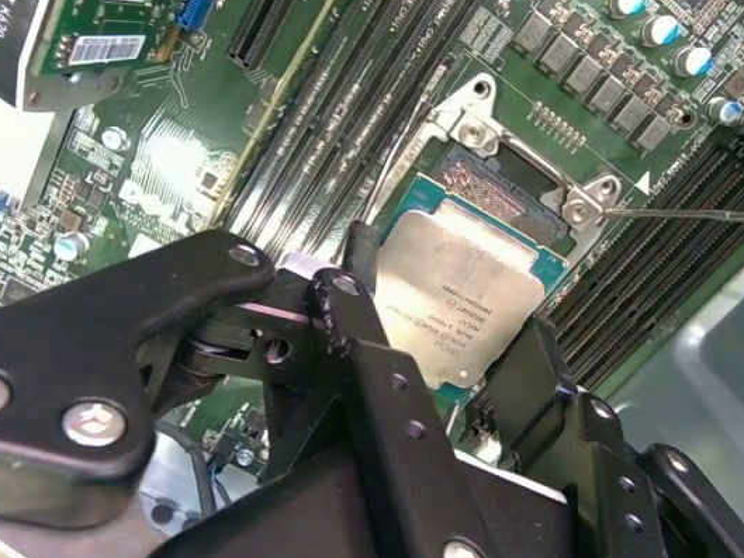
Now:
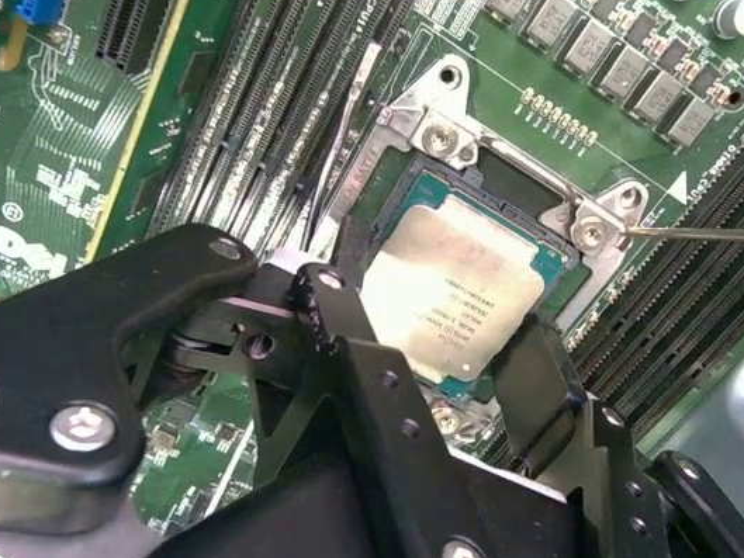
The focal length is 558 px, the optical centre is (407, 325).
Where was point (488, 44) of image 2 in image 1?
[511, 67]
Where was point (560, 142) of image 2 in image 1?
[559, 142]
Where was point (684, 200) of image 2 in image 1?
[647, 192]
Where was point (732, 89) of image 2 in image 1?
[684, 112]
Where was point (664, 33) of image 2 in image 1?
[637, 68]
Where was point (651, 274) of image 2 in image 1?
[620, 246]
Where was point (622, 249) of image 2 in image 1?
[599, 226]
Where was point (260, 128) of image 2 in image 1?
[338, 117]
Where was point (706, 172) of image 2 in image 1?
[664, 172]
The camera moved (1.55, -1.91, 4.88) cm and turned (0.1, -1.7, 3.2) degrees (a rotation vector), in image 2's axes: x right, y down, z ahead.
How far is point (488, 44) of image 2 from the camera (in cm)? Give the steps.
Same point in image 1: (511, 67)
Lens distortion: small
Without the rotation = (511, 67) rotated by (-0.1, 1.7, -3.2) degrees = (513, 61)
Disparity in x = 513 - 488 = 25 px
Pixels from centre = 513 - 407 = 106 px
Depth = (focal length * move right - pixels from centre * move ahead) / disparity = (558 * 1.55 - 106 * 4.88) / 25 = (864.9 - 517.28) / 25 = 347.62 / 25 = 13.9 cm
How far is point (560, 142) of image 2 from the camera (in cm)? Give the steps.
Same point in image 1: (559, 142)
Lens distortion: small
Without the rotation = (559, 142) rotated by (-0.1, 1.7, -3.2) degrees = (566, 133)
Disparity in y = 133 - 142 = -9 px, too small to triangulate
Depth ≈ 14.1 cm
